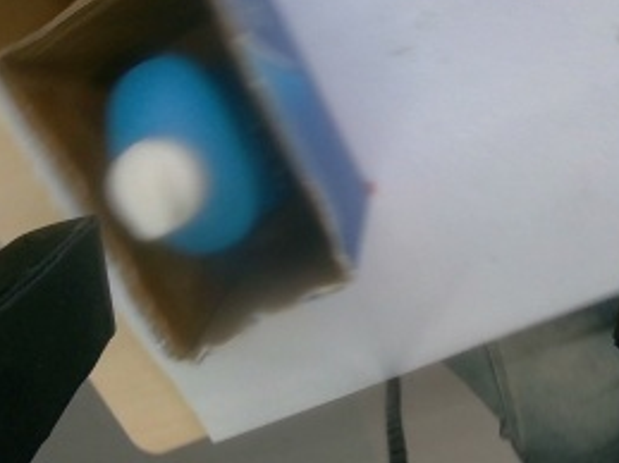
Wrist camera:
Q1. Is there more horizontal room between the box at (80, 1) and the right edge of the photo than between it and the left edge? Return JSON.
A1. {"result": "yes"}

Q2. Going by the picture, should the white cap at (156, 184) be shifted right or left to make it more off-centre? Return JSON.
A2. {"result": "left"}

